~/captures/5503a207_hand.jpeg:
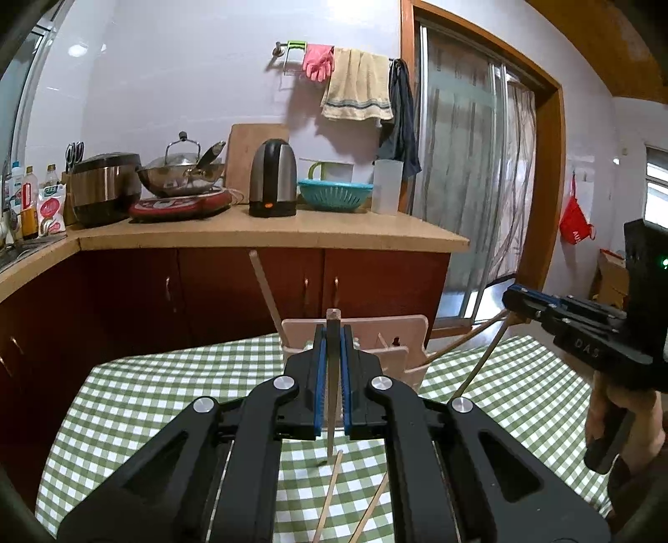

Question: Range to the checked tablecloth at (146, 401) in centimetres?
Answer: 28.1 cm

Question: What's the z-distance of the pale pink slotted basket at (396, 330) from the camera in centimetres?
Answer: 32.9 cm

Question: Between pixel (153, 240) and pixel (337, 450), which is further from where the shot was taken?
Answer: pixel (153, 240)

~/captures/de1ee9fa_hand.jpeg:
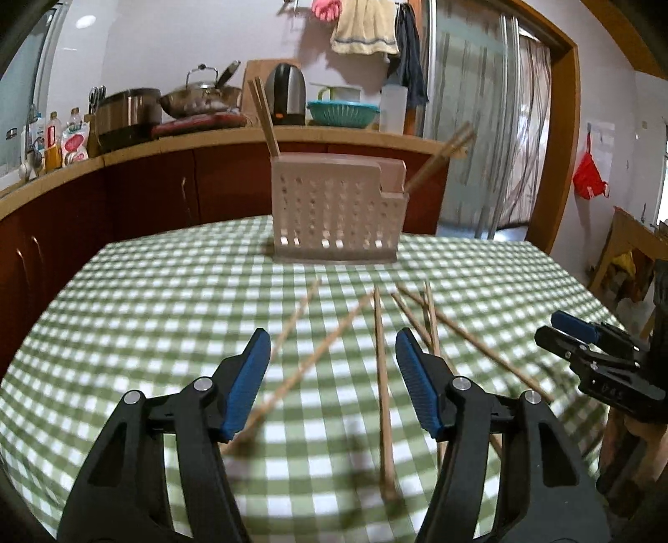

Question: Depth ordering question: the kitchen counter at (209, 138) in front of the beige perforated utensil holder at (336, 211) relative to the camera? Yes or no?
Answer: no

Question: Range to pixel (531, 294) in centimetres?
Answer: 32.7 cm

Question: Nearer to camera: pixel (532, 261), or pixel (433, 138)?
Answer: pixel (532, 261)

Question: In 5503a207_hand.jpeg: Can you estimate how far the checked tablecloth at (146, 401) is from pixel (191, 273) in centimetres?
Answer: 35.1 cm

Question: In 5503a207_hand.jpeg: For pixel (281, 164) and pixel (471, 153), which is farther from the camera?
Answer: pixel (471, 153)

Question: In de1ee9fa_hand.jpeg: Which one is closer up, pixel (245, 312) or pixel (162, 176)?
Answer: pixel (245, 312)

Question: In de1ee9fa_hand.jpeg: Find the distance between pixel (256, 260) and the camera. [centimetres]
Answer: 36.3 cm

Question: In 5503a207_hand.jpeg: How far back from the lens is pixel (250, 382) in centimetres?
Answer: 37.2 cm

